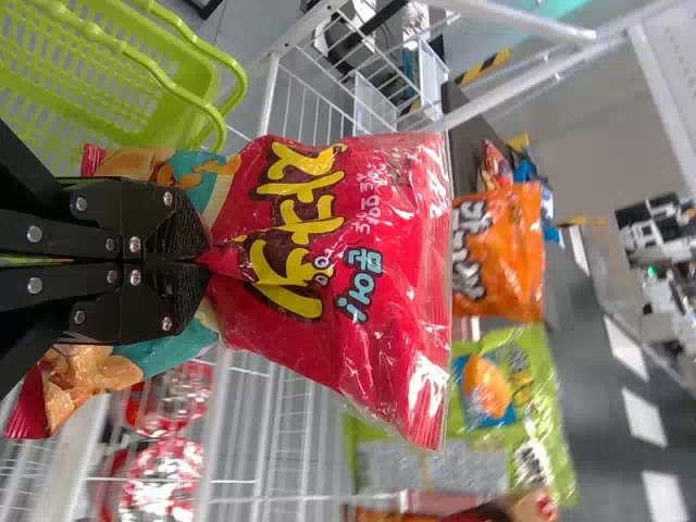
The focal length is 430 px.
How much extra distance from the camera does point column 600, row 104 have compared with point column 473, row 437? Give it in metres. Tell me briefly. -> Point column 600, row 104 is 1.356 m farther back.
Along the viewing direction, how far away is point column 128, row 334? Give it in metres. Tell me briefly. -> Maybe 0.128 m.
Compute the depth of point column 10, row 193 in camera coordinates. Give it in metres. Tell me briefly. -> The depth is 0.101 m.
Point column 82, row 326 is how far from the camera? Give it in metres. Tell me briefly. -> Its depth is about 0.112 m.
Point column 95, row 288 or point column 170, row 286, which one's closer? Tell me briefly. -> Point column 95, row 288 is closest.
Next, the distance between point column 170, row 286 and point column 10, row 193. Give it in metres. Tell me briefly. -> Just about 0.054 m.
